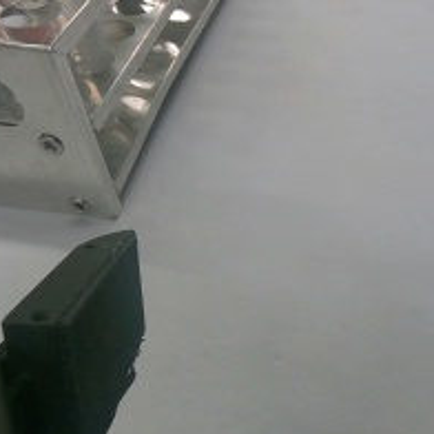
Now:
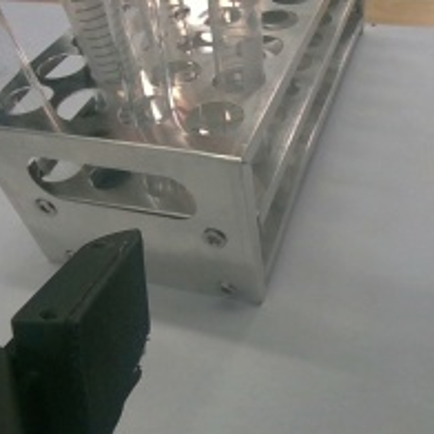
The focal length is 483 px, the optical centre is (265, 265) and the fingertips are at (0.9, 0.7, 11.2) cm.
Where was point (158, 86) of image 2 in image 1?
out of view
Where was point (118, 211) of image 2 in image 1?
out of view
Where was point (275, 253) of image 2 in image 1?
[130, 169]
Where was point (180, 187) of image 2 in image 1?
[1, 86]
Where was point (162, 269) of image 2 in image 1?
[13, 188]
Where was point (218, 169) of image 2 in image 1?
[30, 60]
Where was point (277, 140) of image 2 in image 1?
[122, 53]
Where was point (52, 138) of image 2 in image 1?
out of view
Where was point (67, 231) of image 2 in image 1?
out of view
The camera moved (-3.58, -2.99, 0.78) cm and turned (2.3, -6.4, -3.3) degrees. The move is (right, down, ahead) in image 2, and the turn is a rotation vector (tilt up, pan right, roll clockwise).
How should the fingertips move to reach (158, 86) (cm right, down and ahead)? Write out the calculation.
In image 1: out of view, so can't triangulate
Estimated depth ≈ 16.6 cm
Right of the camera = (x − centre x) × depth ÷ focal length = (158 − 265) × 16.6 ÷ 483 = -3.7 cm
Down from the camera = (y − centre y) × depth ÷ focal length = (86 − 265) × 16.6 ÷ 483 = -6.2 cm
Offset = (right, down, depth) − fingertips = (-3.7, -6.2, 16.6) − (0.9, 0.7, 11.2) = (-4.6, -6.9, 5.4) cm
Between the fingers? no
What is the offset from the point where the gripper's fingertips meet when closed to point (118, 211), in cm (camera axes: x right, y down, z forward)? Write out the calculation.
In image 1: out of view, so can't triangulate
Estimated depth ≈ 17.4 cm
Right of the camera = (x − centre x) × depth ÷ focal length = (118 − 265) × 17.4 ÷ 483 = -5.3 cm
Down from the camera = (y − centre y) × depth ÷ focal length = (211 − 265) × 17.4 ÷ 483 = -1.9 cm
Offset = (right, down, depth) − fingertips = (-5.3, -1.9, 17.4) − (0.9, 0.7, 11.2) = (-6.2, -2.6, 6.2) cm
Between the fingers? no
